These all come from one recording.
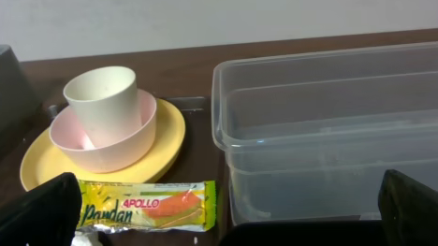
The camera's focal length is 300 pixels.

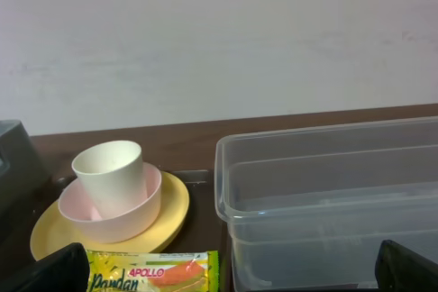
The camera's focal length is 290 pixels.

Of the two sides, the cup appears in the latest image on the left.
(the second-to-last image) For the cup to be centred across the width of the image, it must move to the right.
